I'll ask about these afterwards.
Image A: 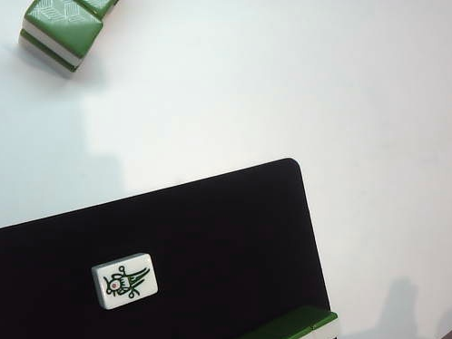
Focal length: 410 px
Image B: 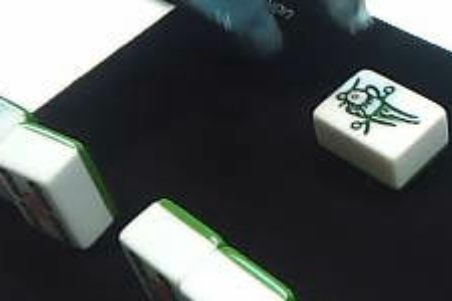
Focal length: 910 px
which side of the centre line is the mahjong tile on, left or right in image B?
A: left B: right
B
